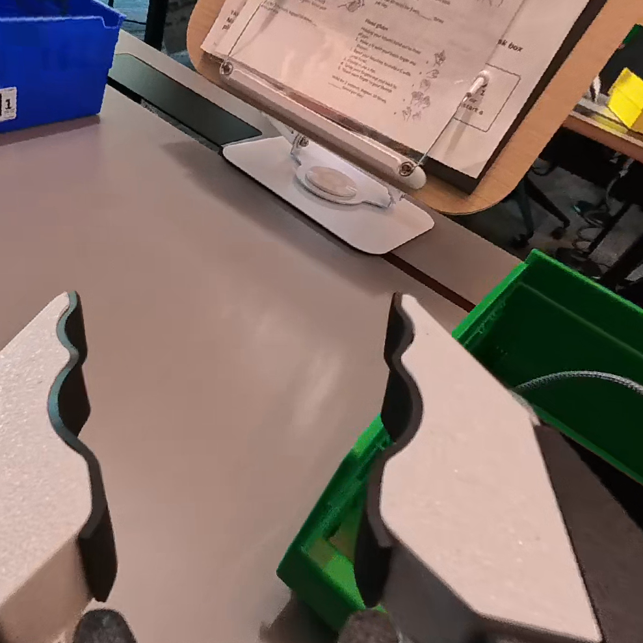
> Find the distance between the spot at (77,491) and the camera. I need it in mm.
70mm
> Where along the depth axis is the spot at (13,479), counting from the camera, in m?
0.069m
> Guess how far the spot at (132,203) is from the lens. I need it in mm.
455mm
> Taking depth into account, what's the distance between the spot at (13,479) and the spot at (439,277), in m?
0.518m
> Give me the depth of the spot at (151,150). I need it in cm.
54.2cm
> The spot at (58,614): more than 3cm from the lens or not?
yes
